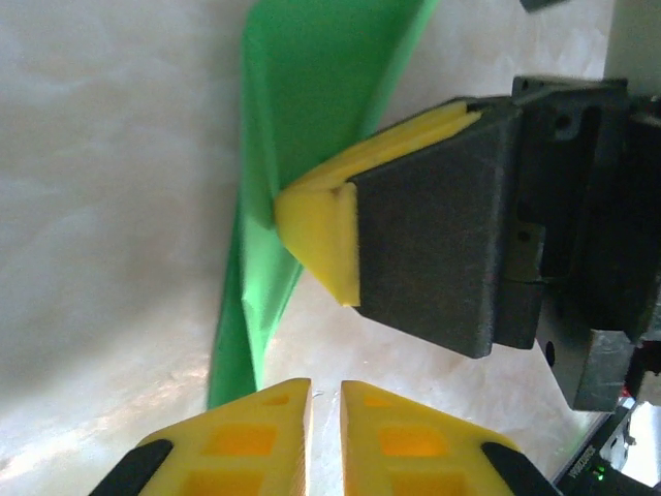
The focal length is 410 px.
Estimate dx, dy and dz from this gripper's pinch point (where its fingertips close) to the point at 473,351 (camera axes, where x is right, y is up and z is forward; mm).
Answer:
(37, 9, 9)

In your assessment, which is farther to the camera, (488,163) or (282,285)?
(282,285)

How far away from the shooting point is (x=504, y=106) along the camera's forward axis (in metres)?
0.089

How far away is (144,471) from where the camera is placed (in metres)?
0.056

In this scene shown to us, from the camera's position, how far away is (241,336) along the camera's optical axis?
132 mm

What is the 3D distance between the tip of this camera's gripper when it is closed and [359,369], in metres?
0.078

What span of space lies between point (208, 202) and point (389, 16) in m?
0.097

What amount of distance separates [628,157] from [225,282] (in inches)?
4.20

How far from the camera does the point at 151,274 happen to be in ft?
0.370

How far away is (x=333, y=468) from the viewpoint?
0.168 metres

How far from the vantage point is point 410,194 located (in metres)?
0.090

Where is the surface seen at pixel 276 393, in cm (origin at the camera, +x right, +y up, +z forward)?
(-1.0, -2.9, 8.2)

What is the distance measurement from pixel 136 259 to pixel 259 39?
0.074m

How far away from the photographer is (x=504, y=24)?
19.6 centimetres

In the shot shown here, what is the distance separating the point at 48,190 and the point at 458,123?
9.8cm

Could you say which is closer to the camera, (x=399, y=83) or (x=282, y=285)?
(x=282, y=285)

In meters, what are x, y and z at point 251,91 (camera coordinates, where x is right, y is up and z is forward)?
(-0.022, 0.048, 0.122)

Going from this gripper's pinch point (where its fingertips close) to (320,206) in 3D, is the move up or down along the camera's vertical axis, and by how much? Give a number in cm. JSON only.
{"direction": "up", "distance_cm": 4.5}

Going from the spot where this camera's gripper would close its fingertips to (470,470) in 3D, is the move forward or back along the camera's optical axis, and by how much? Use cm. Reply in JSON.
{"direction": "back", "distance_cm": 3.7}

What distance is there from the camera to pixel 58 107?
0.309 ft

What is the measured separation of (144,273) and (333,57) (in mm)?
93

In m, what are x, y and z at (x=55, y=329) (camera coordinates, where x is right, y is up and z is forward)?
(-0.067, -0.019, 0.100)

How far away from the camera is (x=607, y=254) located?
0.280ft

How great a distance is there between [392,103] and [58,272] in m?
0.127

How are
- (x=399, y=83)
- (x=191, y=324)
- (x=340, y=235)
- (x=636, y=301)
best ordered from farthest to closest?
1. (x=399, y=83)
2. (x=191, y=324)
3. (x=340, y=235)
4. (x=636, y=301)

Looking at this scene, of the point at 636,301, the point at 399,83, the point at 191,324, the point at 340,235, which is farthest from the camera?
the point at 399,83

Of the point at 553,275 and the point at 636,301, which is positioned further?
the point at 553,275
